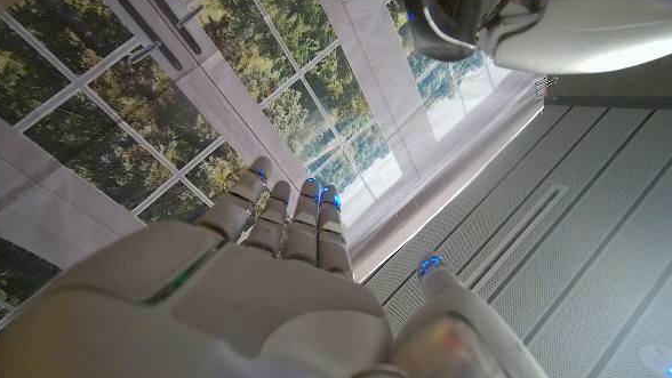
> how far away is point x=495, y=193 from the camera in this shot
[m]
Depth: 1.599 meters.
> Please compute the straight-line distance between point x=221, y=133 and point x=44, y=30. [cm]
Roughly 27.3 centimeters in a straight line.
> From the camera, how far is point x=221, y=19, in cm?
Looks like 49.9 centimeters.
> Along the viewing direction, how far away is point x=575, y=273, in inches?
Depth: 45.6 inches.
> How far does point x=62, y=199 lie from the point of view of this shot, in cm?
Estimated at 46.9 centimeters.
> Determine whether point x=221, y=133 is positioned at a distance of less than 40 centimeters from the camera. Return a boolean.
false
